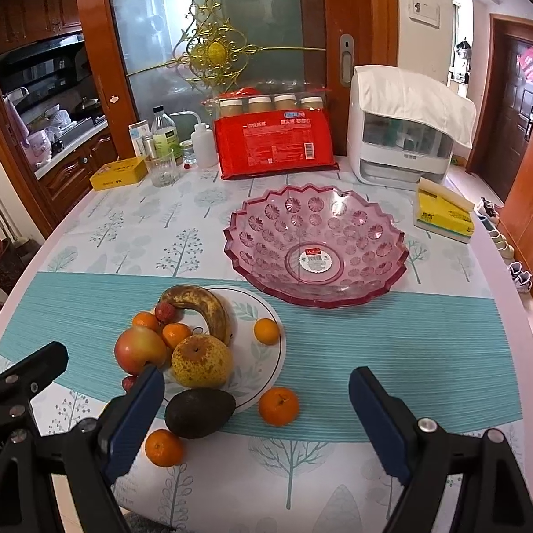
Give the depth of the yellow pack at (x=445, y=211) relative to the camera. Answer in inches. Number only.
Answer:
16.9
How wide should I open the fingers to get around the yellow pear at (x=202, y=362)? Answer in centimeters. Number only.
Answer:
7.1
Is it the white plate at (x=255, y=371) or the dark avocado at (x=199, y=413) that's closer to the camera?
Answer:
dark avocado
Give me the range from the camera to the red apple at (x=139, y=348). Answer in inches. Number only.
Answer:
11.8
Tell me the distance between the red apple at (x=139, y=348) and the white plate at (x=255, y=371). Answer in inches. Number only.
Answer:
5.9
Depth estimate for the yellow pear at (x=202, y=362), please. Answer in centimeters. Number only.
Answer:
28.6
